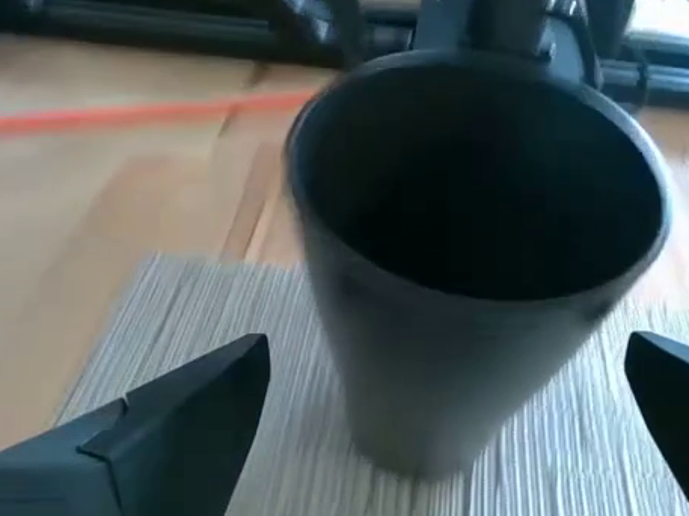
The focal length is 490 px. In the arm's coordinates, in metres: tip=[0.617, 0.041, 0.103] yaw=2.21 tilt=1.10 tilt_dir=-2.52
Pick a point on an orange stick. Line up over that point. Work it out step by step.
Orange stick: at (50, 121)
Where the gripper would land: (442, 421)
Offset right in the image ≈ -0.229 m
Offset up in the image ≈ 0.206 m
Image right, in the arm's axes = (cos(yaw), sin(yaw)) = (cos(2.21), sin(2.21)) = (-0.597, 0.803)
Image up, in the arm's axes = (-sin(yaw), cos(yaw)) = (-0.803, -0.597)
Move = offset right * image right + offset up * image up = -0.229 * (-0.597, 0.803) + 0.206 * (-0.803, -0.597) = (-0.029, -0.307) m
Goal = tip + move = (0.617, 0.041) + (-0.029, -0.307) = (0.588, -0.266) m
Length of the move = sqrt((-0.029)^2 + (-0.307)^2) = 0.308 m
Lined up before moving (within 0.02 m)? 0.308 >= 0.02, so no
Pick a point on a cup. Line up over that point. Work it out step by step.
Cup: at (477, 174)
Where the gripper would land: (442, 421)
Offset right in the image ≈ 0.009 m
Offset up in the image ≈ 0.058 m
Image right, in the arm's axes = (cos(yaw), sin(yaw)) = (cos(2.21), sin(2.21)) = (-0.597, 0.803)
Image up, in the arm's axes = (-sin(yaw), cos(yaw)) = (-0.803, -0.597)
Move = offset right * image right + offset up * image up = 0.009 * (-0.597, 0.803) + 0.058 * (-0.803, -0.597) = (-0.052, -0.027) m
Goal = tip + move = (0.617, 0.041) + (-0.052, -0.027) = (0.565, 0.014) m
Length of the move = sqrt((-0.052)^2 + (-0.027)^2) = 0.059 m
Lined up before moving (within 0.02 m)? 0.059 >= 0.02, so no
